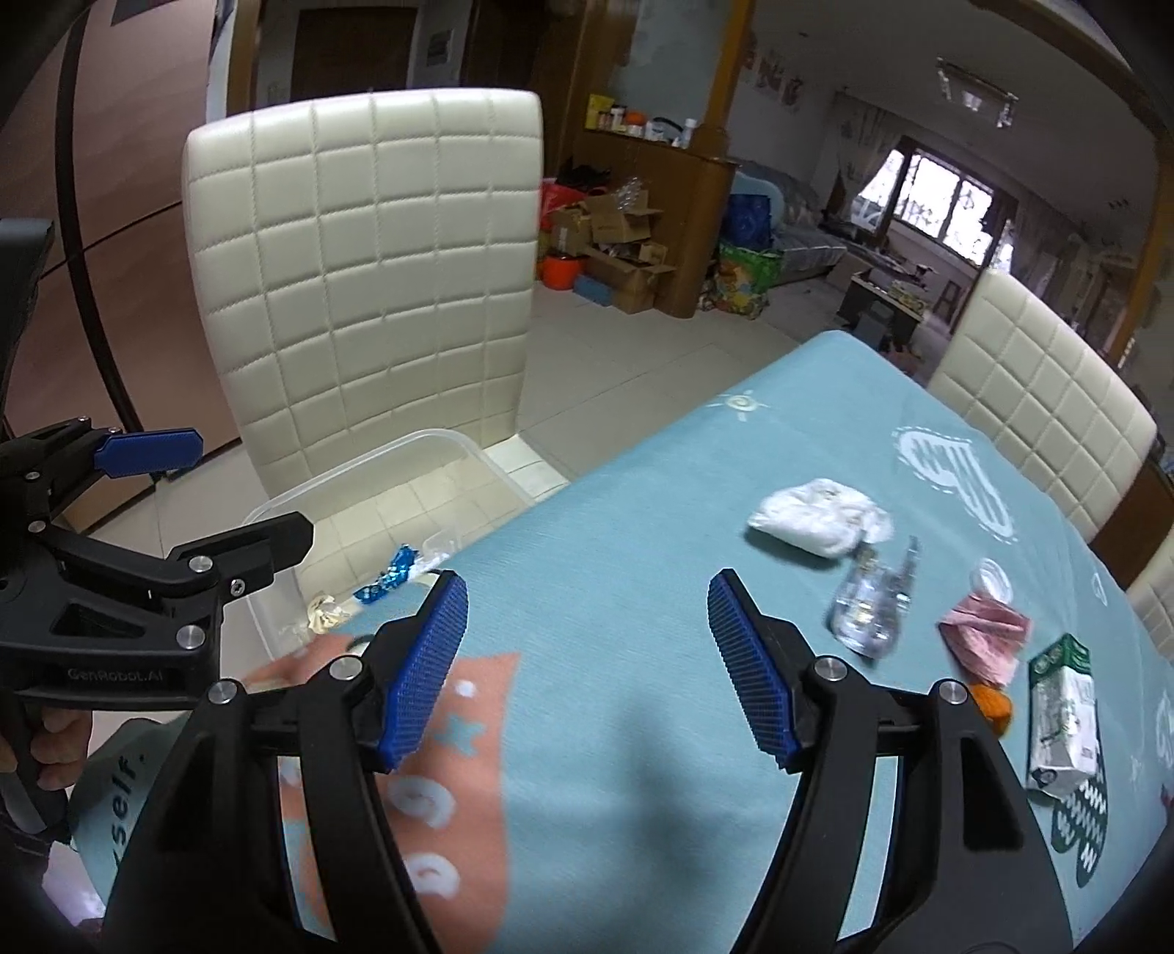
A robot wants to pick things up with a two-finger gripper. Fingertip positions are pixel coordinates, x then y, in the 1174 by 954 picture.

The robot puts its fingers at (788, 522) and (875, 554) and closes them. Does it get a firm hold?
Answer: No

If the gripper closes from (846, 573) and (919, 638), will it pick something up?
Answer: Yes

